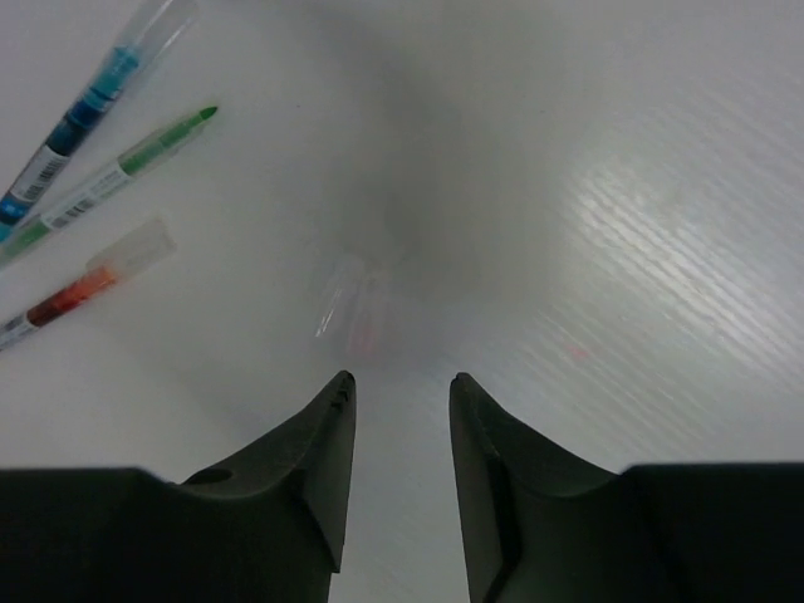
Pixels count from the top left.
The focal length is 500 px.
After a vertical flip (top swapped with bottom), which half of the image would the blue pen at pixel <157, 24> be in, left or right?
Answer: left
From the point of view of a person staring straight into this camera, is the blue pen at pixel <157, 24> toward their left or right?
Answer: right
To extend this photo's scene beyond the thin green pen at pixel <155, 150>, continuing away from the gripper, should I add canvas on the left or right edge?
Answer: left
